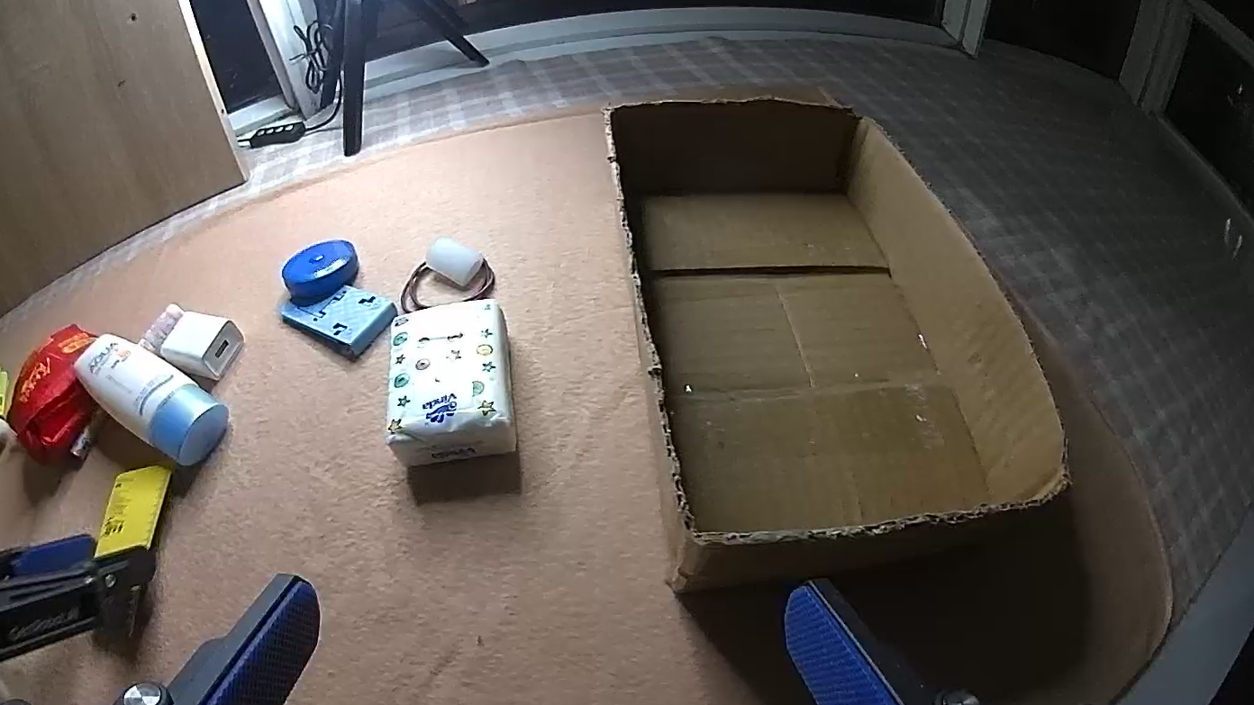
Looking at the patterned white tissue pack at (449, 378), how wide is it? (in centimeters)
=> about 5.9 centimeters
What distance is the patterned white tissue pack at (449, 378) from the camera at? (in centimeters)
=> about 25.2 centimeters
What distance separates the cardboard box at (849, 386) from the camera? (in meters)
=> about 0.250 meters
